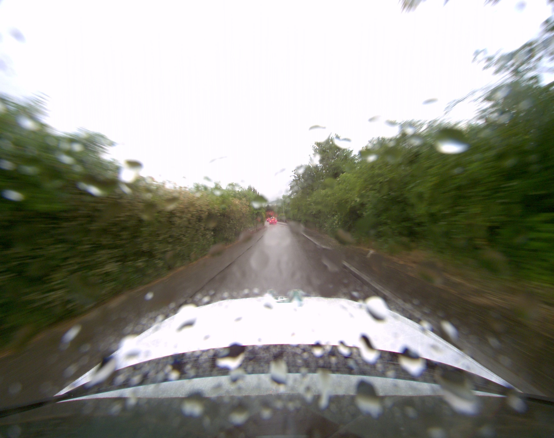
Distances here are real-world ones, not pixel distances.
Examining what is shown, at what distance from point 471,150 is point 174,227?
7.19 m

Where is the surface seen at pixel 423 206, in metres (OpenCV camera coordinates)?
(3.37, -0.26, 4.91)

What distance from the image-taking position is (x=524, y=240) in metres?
3.09

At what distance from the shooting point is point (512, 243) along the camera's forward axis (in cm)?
343

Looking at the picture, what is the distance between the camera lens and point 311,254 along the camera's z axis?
29.8ft

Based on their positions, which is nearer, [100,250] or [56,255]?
[56,255]

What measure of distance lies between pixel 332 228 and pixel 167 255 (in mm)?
10057

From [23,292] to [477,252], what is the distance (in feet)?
22.4

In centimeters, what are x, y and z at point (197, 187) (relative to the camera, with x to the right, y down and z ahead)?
(-461, -163, 1143)

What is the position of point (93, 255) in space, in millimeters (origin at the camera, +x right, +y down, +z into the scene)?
(-3253, 653, 3602)

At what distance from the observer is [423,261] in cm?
478

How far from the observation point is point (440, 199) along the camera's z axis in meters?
4.38

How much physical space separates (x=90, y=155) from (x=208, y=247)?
21.9 feet

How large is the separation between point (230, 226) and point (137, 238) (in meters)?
7.79

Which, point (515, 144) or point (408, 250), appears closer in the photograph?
point (515, 144)

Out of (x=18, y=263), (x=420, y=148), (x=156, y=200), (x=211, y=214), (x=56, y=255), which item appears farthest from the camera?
(x=211, y=214)

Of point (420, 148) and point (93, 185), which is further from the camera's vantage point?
point (420, 148)

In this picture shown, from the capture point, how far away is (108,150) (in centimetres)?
318

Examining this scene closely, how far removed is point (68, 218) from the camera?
298cm

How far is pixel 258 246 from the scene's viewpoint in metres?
12.4

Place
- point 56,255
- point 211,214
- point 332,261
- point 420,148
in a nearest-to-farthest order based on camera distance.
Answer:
point 56,255, point 420,148, point 332,261, point 211,214

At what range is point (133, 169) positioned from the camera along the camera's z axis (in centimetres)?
394

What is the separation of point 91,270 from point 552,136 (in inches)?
280
